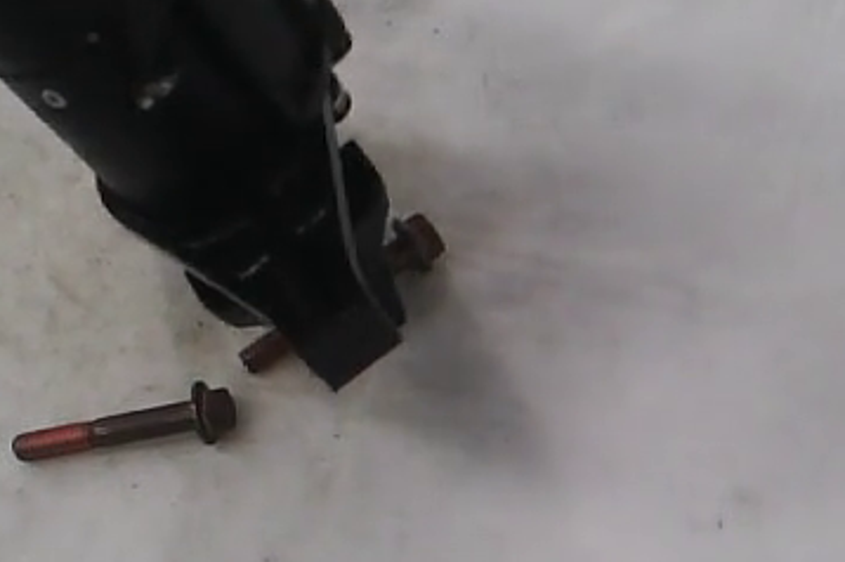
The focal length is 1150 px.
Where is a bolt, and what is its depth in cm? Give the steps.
Location: (206, 414)
Edges: (27, 432), (234, 410)
Span in the image = sqrt((234 - 27)**2 + (432 - 410)**2) = 208 px
Physical span ~ 7.0 cm
Depth = focal length * physical span / span in the image = 1150 * 7.0 / 208 = 38.7 cm
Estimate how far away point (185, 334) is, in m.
0.384
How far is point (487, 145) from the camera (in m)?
0.384
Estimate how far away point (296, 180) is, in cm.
26.6
